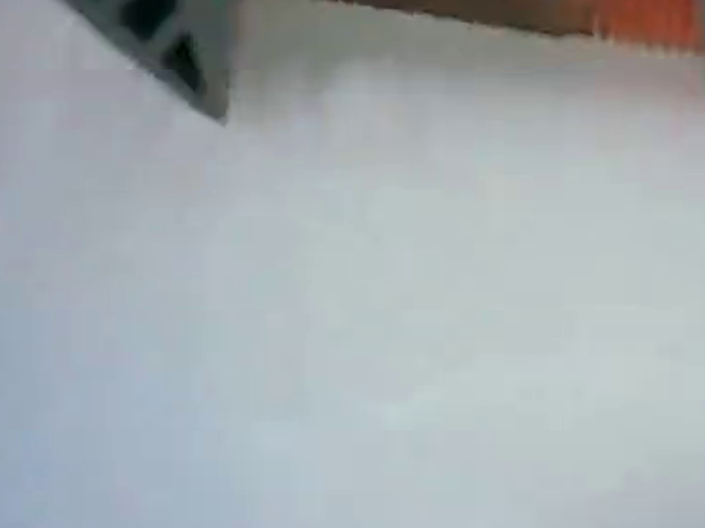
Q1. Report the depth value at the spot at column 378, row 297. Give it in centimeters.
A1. Looks like 19.7 centimeters.

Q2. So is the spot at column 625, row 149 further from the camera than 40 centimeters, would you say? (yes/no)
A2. no

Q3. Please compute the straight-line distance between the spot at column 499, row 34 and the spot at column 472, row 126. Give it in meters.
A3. The distance is about 0.020 meters.

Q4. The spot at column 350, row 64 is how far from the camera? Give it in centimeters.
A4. 17.7 centimeters, roughly.

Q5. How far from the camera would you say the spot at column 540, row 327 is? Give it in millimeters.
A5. It's roughly 196 millimeters from the lens.

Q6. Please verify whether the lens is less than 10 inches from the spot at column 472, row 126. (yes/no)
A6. yes

